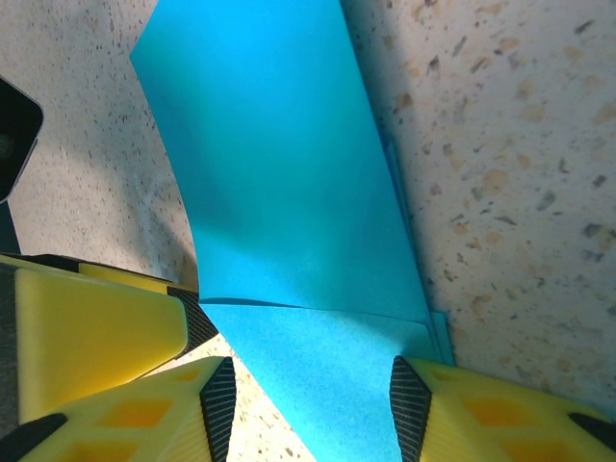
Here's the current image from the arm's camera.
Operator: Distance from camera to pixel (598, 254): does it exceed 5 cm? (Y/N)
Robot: Y
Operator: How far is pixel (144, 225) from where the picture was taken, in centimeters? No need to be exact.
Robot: 19 cm
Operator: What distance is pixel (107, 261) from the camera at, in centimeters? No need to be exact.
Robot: 25 cm
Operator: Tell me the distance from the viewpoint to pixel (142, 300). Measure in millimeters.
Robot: 98 mm
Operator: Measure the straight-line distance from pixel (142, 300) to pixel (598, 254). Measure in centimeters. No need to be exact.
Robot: 10 cm
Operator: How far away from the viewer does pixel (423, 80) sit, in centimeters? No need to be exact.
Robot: 7 cm
